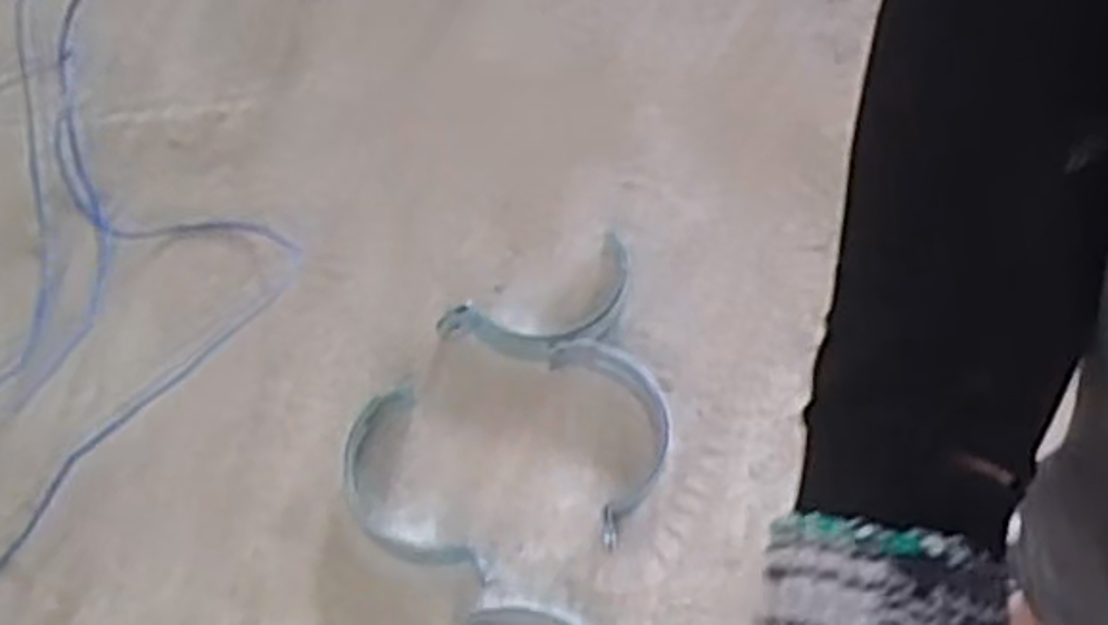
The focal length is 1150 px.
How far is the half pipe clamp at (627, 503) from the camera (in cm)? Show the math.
Endpoints: (555, 345), (616, 546)
Real size ~ 11.2 cm
Size in pixels = sqrt((616 - 555)**2 + (546 - 345)**2) = 210 px
Depth = focal length * real size / size in pixels = 1150 * 11.2 / 210 = 61.3 cm
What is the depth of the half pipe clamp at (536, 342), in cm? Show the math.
Endpoints: (439, 333), (624, 244)
Real size ~ 11.6 cm
Size in pixels = sqrt((624 - 439)**2 + (333 - 244)**2) = 205 px
Depth = focal length * real size / size in pixels = 1150 * 11.6 / 205 = 65.1 cm
